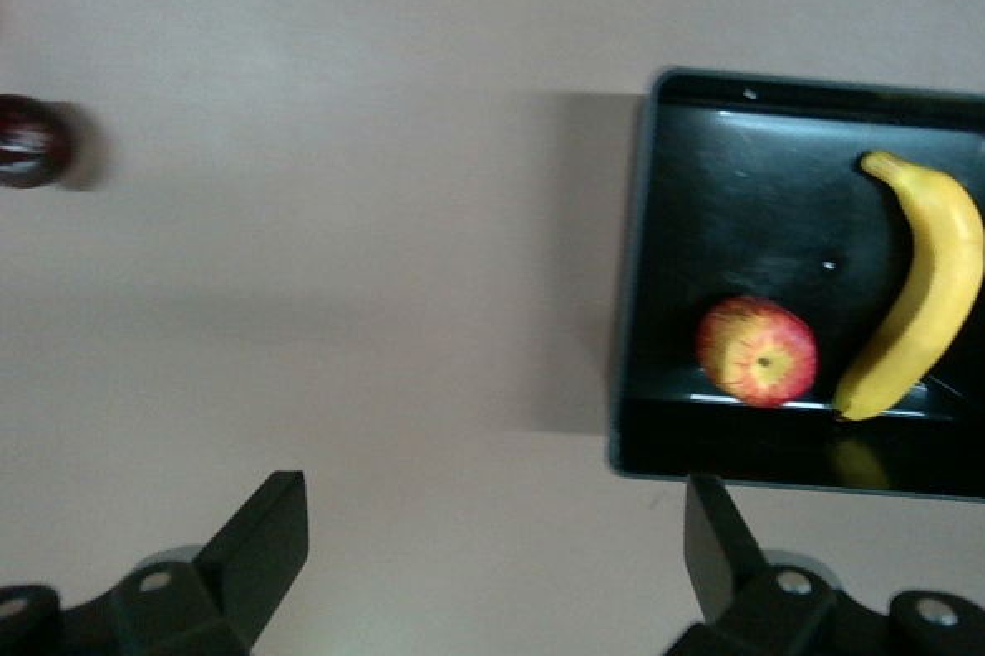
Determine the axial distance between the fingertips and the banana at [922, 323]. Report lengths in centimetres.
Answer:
about 27.1 cm
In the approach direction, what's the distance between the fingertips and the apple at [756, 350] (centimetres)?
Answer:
about 24.6 cm
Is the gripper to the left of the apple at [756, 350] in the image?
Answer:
yes
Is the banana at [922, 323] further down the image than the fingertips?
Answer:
no
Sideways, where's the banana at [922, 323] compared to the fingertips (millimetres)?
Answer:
273 mm right
